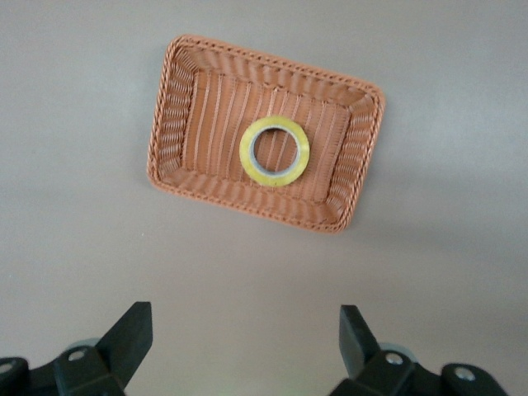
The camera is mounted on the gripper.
- If held right in front of the wrist camera, which would block more of the view, the tape or the basket located at [170, 124]?
= the basket
- In a largest-first ranking, would it be wrong to place the tape behind the basket located at [170, 124]?
= no
- Swinging the camera to the right, is the basket located at [170, 124] lost from view later or earlier than the middle of the current shot?
= earlier
